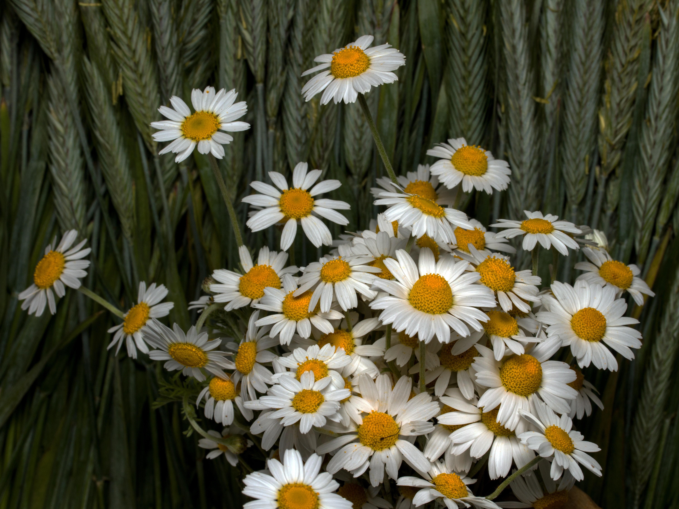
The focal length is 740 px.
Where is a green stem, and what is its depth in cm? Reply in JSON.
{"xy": [226, 199], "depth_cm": 22.6}
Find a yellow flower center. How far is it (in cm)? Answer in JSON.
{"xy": [521, 374], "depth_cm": 20.3}
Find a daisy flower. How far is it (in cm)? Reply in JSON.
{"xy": [431, 296], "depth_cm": 19.8}
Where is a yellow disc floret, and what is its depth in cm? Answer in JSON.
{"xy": [431, 294], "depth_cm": 19.8}
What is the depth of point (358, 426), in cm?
20.6
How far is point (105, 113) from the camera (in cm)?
31.5
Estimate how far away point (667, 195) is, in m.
0.307
